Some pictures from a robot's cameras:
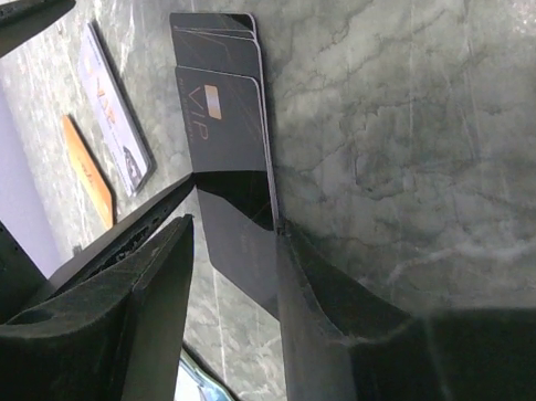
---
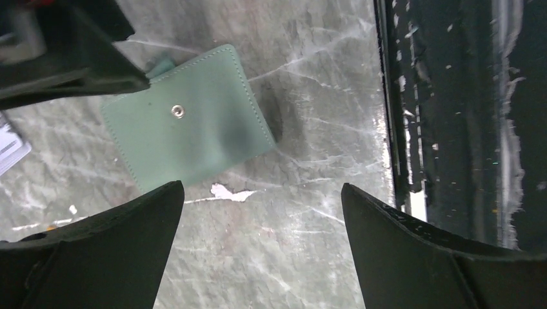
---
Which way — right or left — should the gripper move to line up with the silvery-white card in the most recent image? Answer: left
